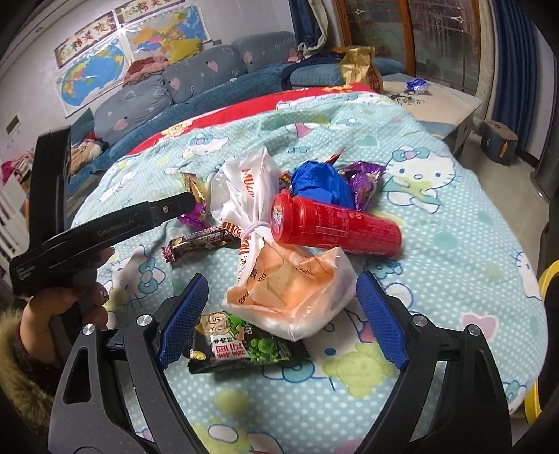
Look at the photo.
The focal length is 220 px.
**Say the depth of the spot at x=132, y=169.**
Around 16.7in

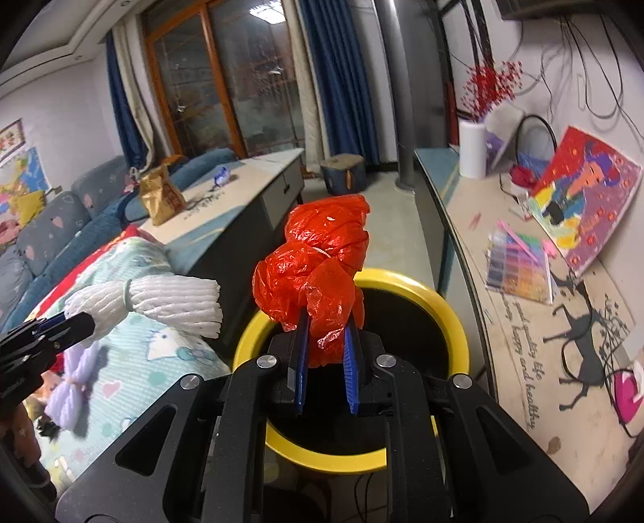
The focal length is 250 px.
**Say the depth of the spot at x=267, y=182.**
Around 41.7in

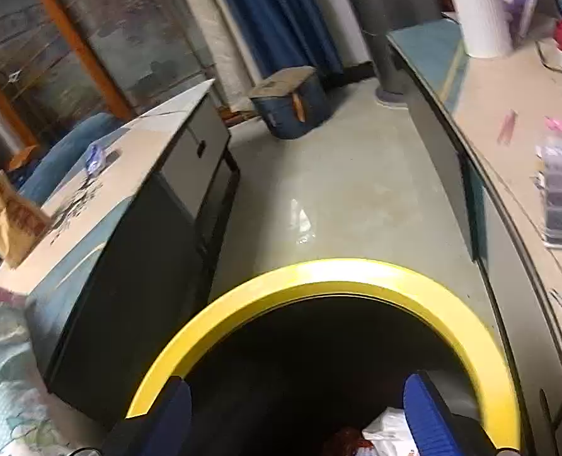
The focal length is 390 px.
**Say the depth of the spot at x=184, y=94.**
Around 58.7in

